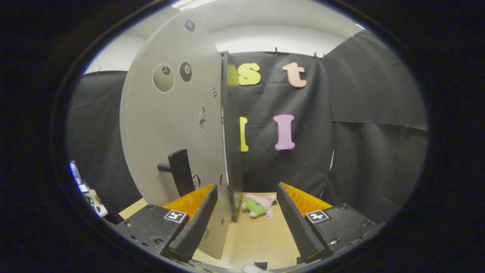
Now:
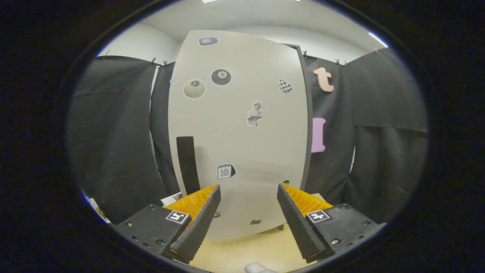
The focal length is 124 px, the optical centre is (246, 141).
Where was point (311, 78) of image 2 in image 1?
[280, 75]
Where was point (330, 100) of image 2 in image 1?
[301, 95]
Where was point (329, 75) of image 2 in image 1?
[301, 69]
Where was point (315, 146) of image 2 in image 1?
[283, 143]
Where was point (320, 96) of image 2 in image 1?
[289, 92]
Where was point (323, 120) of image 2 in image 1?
[290, 117]
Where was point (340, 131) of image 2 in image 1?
[314, 127]
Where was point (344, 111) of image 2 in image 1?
[320, 106]
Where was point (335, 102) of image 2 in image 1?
[308, 98]
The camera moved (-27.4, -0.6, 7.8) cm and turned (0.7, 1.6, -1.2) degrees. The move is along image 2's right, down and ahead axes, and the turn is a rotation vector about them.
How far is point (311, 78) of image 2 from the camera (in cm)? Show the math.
Same point in image 1: (280, 75)
Lens distortion: too large to triangulate
Depth ≈ 80.6 cm
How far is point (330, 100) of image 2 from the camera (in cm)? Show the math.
Same point in image 1: (301, 95)
Lens distortion: too large to triangulate
Depth ≈ 81.2 cm
